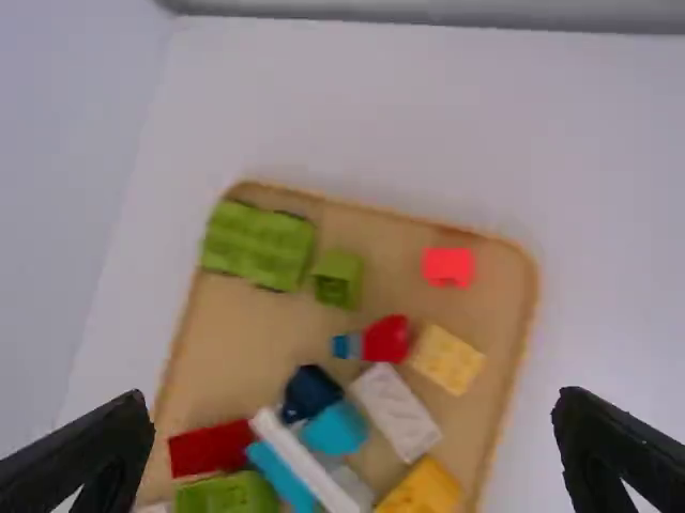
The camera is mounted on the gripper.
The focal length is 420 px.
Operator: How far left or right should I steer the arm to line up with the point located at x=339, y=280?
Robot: left: 0.009 m
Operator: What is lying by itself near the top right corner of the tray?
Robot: A small bright red block
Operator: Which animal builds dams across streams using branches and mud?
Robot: The beaver builds dams from branches and mud.
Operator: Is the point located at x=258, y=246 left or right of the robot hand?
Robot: left
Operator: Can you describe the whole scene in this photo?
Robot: A tan tray with rounded corners sits on a plain white surface, holding a scattering of colourful toy building blocks. The pieces are green, red, yellow, white and shades of blue, with most of them gathered toward the bottom of the picture. Dark gripper parts reach in from the lower left and lower right.
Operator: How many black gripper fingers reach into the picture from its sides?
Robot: Two
